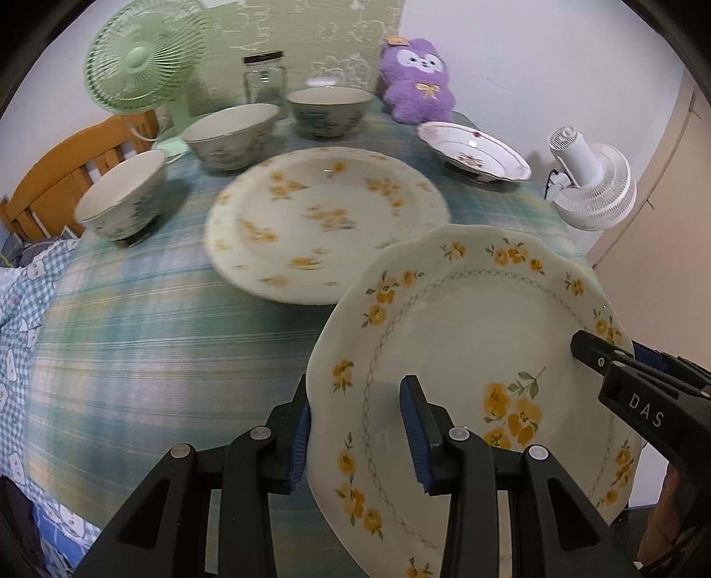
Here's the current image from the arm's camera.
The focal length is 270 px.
dist the spot at pixel (277, 472) to the spot at pixel (249, 332)? In meters, please. Just the number.

0.136

At what distance from the camera does the spot at pixel (182, 349) appear? In meters, please. Just the number.

0.173

For the spot at pixel (182, 160) and the spot at pixel (277, 472), how much farther from the camera is the first? In meters, please. Just the number.

0.259

